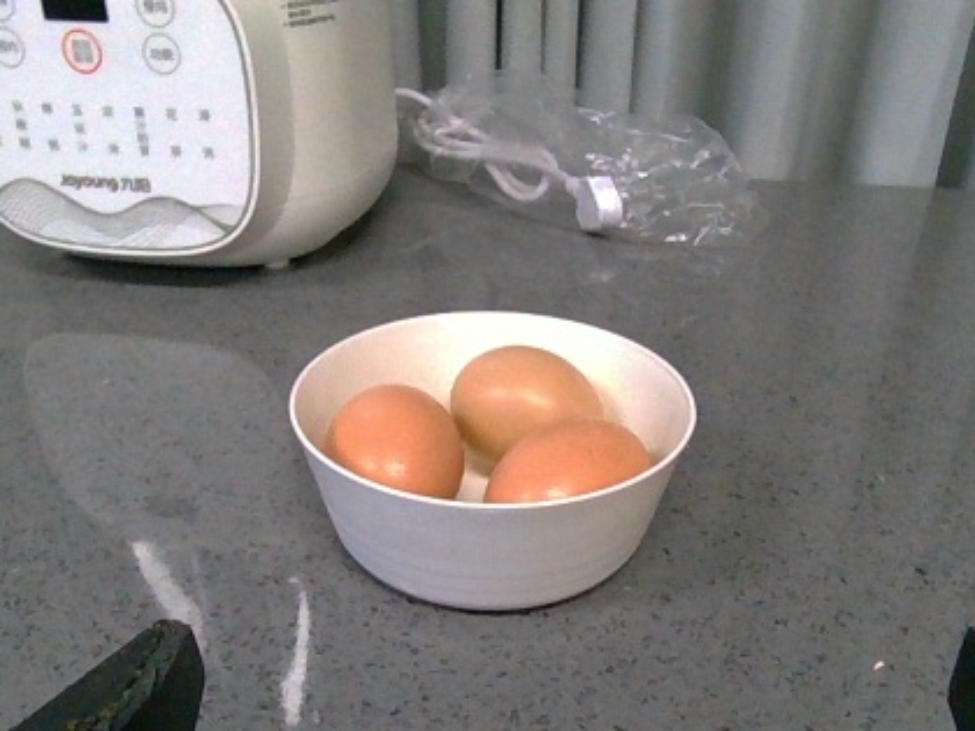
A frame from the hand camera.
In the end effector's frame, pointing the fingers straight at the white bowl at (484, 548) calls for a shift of 0.9 centimeters to the left and 7.2 centimeters down.
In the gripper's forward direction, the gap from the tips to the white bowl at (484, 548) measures 11.5 centimeters.
